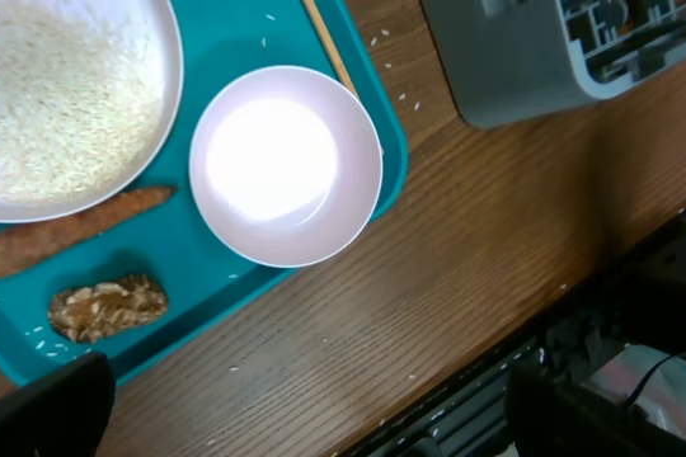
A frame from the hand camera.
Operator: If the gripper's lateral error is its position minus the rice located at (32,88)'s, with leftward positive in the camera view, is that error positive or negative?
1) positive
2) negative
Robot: 2
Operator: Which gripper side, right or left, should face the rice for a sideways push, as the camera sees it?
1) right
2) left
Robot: 2
